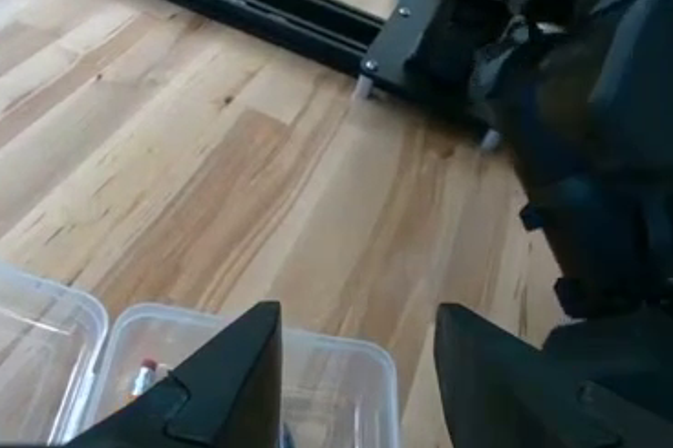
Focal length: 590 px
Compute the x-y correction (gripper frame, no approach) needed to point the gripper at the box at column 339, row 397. right 0.2 cm / down 12.0 cm
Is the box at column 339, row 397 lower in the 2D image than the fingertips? yes
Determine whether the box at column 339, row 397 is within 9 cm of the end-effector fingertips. no
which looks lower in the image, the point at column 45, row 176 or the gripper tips the gripper tips
